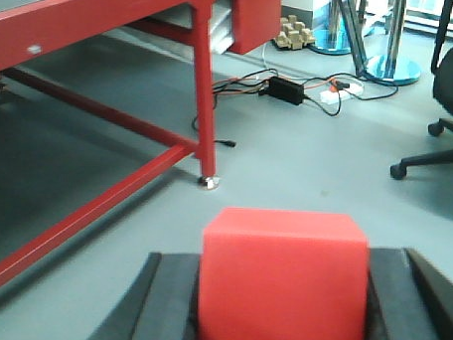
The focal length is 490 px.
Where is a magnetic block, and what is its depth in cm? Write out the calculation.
Pixel: (285, 272)
Endpoints: (198, 299), (365, 309)
Size in the image = √((365 − 198)² + (309 − 299)²) = 167 px
True size ≈ 3.2 cm
Depth = focal length × true size / size in the image = 490 × 3.2 / 167 = 9.4 cm
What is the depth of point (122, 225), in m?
1.506
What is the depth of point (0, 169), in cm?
172.2
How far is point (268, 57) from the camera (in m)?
2.683
